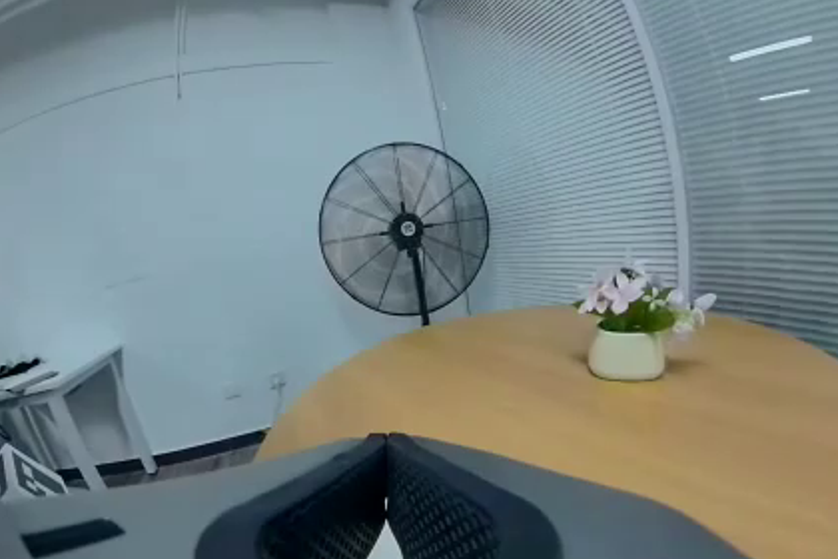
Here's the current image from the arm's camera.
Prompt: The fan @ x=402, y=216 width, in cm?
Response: About 75.3cm across.

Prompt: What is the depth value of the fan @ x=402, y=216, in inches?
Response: Depth: 53.1in.

